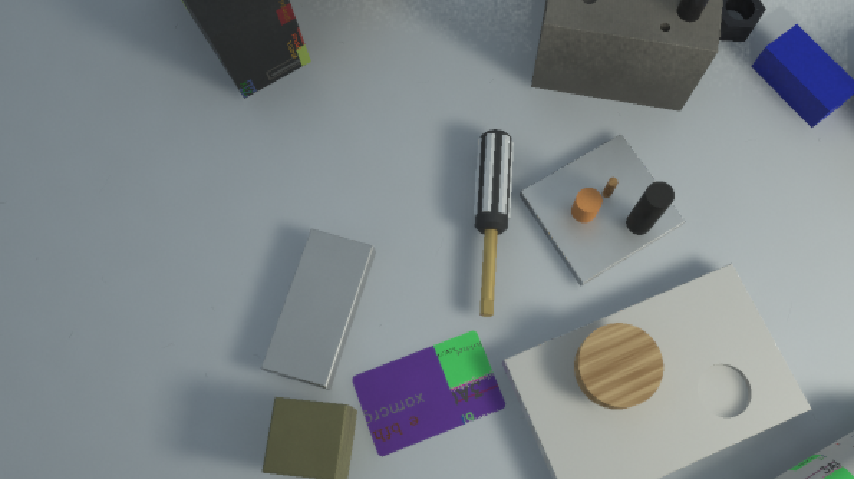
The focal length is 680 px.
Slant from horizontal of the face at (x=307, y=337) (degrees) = 0
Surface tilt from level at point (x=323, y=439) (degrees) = 0
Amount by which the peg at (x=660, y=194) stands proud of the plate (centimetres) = 4.9
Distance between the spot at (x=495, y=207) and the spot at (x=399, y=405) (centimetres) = 14.1
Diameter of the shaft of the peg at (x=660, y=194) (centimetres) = 1.7
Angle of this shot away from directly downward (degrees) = 19
